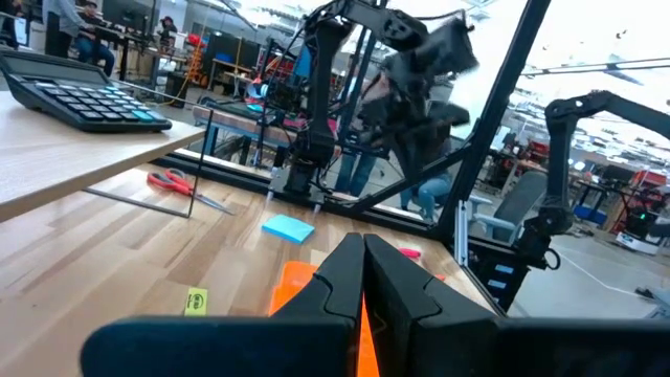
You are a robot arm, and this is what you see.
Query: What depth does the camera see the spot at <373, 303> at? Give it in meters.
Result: 0.087 m.
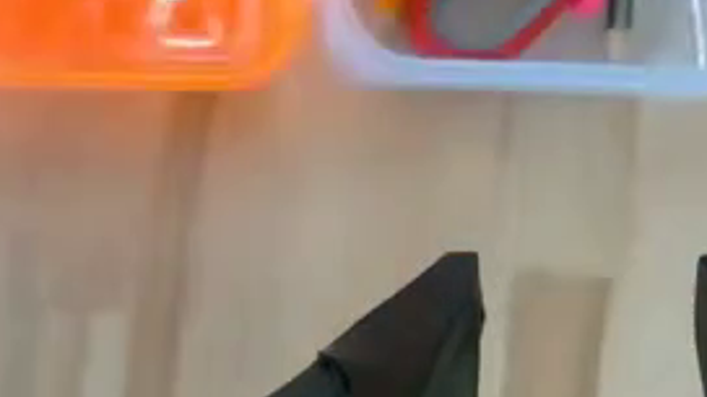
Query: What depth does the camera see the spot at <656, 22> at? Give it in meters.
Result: 0.245 m.
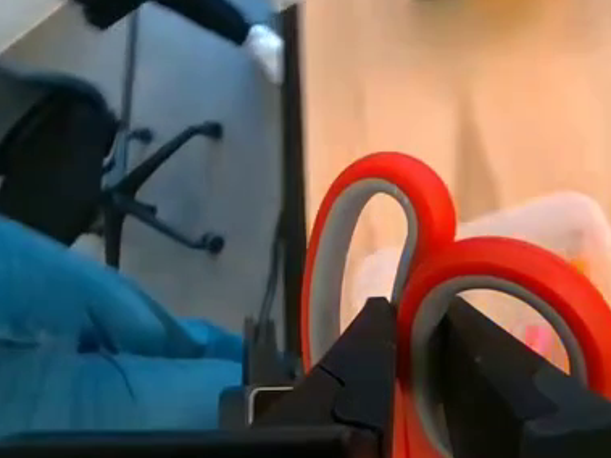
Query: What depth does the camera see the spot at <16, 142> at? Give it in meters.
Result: 1.668 m.
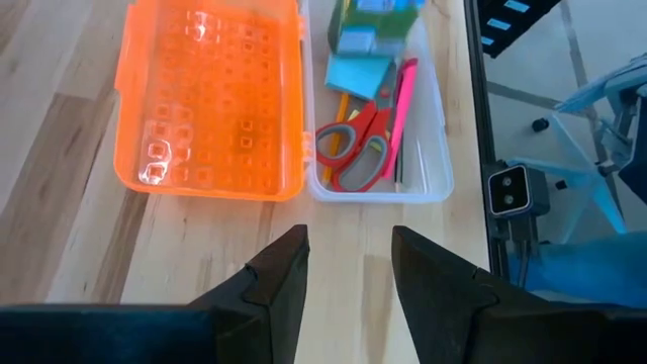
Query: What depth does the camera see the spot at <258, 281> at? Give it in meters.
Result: 0.067 m.
